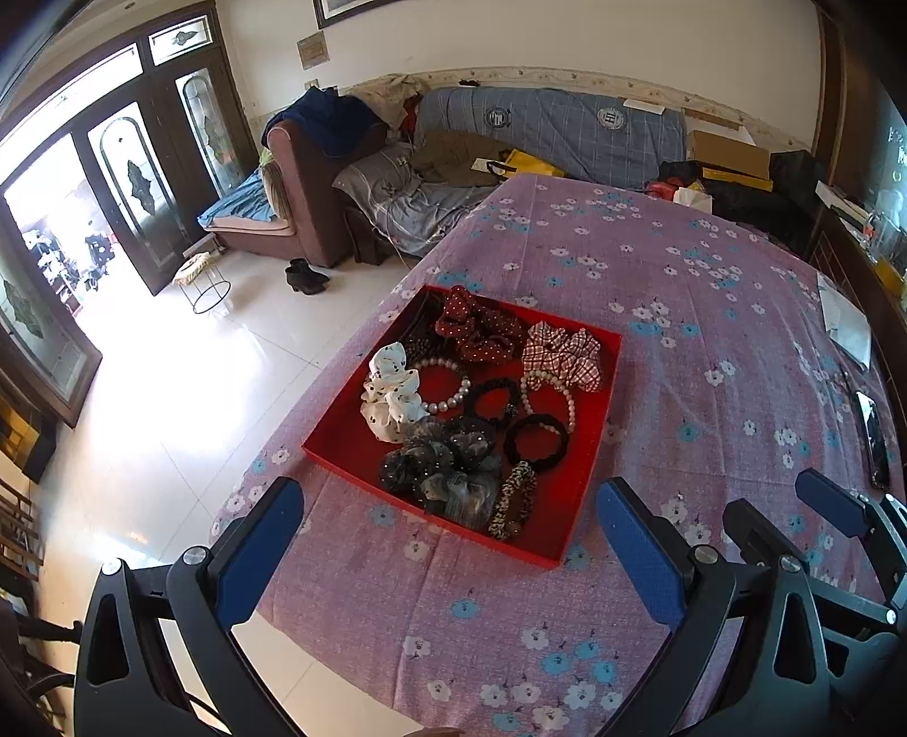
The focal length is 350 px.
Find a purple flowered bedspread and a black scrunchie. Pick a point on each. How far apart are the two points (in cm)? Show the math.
Purple flowered bedspread: pixel (729, 392), depth ≈ 30.6 cm
Black scrunchie: pixel (546, 420), depth ≈ 30.5 cm
Difference across the image ≈ 23.4 cm
Depth difference = 30.6 - 30.5 = 0.1 cm
Distance = √(difference across the image² + depth difference²) = √(23.4² + 0.1²) = 23.4 cm
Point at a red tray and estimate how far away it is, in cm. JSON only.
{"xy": [341, 444], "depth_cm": 31.6}
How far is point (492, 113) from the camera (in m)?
1.400
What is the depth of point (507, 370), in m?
0.351
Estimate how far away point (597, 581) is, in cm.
22.3
